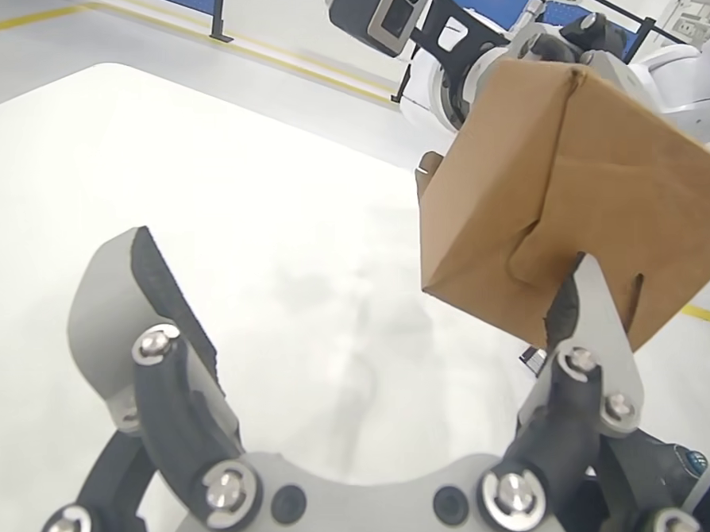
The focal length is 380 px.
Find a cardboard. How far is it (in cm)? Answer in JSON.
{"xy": [554, 168], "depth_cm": 10.9}
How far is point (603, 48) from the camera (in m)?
0.17
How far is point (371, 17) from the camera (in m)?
0.18
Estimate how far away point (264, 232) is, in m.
0.40
